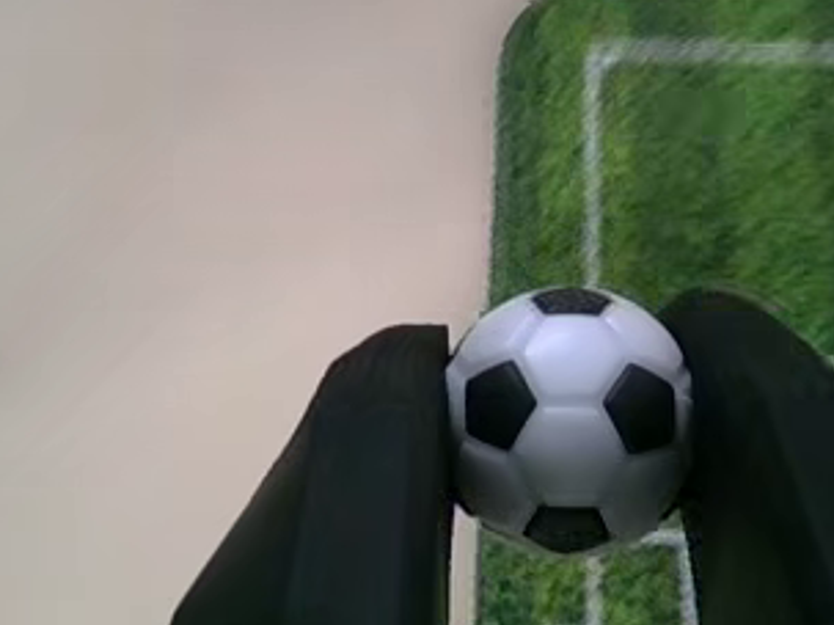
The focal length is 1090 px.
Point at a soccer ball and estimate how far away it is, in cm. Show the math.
Location: (571, 417)
Endpoints: (569, 290), (569, 552)
Size in the image = 552 − 290 = 262 px
Real size ≈ 2.1 cm
Depth = focal length × real size ÷ size in the image = 1090 × 2.1 ÷ 262 = 8.7 cm
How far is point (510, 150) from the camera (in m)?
0.156
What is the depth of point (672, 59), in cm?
16.2
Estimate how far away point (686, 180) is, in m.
0.153
